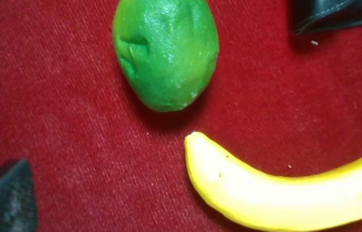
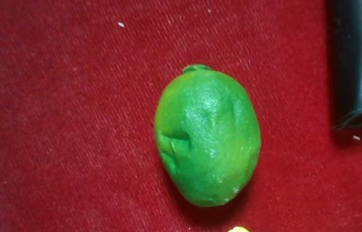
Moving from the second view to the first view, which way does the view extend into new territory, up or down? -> down
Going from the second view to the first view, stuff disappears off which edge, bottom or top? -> top
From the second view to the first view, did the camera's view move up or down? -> down
